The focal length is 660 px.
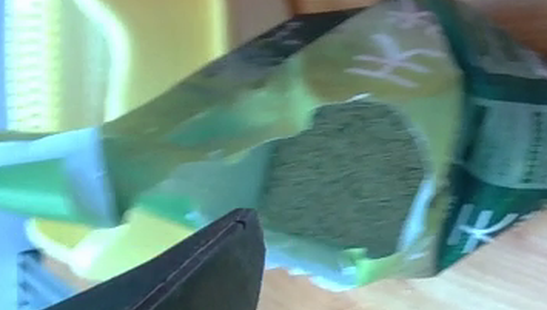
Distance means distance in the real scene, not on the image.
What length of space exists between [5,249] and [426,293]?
717mm

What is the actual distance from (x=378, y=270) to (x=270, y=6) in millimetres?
323

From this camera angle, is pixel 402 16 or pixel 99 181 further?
pixel 402 16

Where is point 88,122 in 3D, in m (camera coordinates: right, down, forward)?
(-0.185, -0.034, 0.738)

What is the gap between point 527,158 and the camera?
0.327 meters

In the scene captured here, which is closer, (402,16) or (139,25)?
(402,16)

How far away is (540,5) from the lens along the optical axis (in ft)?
1.209

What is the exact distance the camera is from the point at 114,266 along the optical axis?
48.8 centimetres

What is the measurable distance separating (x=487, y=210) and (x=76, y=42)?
0.501 m

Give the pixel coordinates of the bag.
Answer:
(385,147)

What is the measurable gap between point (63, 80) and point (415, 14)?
51.1 cm

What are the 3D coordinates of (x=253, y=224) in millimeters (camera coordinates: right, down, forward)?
(-4, 15, 146)

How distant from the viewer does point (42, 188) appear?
0.715ft

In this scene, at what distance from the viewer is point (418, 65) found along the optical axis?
251 millimetres

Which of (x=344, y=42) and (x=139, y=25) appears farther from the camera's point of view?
(x=139, y=25)

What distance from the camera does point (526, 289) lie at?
39.7 centimetres

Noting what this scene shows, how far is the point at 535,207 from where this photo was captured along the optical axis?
1.141 ft

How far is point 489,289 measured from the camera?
418 millimetres
